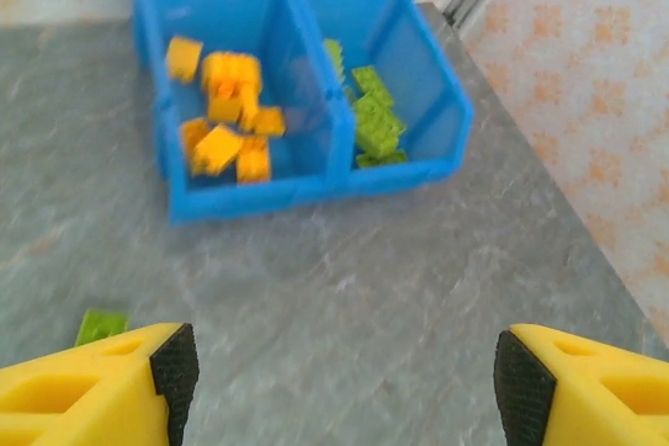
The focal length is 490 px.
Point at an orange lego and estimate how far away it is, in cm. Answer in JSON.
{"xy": [182, 52], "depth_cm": 51.7}
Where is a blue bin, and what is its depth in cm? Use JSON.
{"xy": [274, 15], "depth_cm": 52.5}
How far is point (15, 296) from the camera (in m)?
0.375
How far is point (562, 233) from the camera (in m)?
0.614
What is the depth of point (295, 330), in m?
0.435
